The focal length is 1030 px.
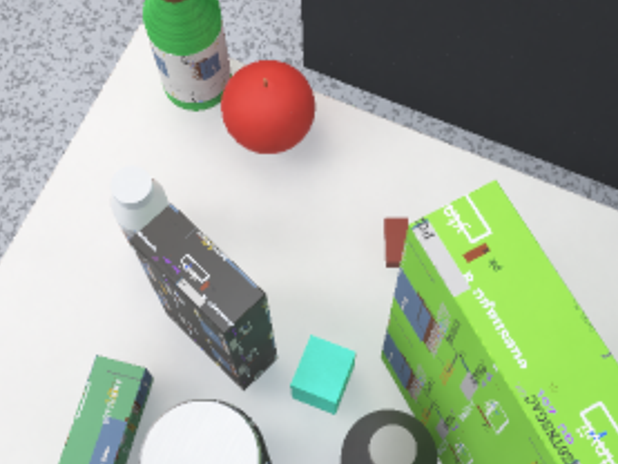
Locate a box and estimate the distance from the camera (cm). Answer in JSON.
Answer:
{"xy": [532, 407], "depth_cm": 50.4}

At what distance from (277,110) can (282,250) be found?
116 mm

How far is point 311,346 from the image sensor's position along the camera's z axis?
76.8cm

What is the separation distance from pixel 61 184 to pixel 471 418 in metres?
0.424

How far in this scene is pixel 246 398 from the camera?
0.804m

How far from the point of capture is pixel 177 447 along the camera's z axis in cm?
68.5

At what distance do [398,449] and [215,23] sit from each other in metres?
0.353

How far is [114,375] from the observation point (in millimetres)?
773

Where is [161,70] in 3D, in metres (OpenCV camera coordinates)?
(-0.120, -0.132, 0.845)

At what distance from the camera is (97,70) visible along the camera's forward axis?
1643 mm

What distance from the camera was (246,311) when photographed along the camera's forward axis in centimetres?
64.9

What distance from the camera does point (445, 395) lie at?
657mm

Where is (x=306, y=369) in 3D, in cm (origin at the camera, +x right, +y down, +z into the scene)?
(-0.2, 10.1, 76.2)

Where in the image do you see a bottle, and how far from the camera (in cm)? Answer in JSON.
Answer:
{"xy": [186, 36], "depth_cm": 78.5}

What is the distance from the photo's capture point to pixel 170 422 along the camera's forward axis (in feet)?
2.267
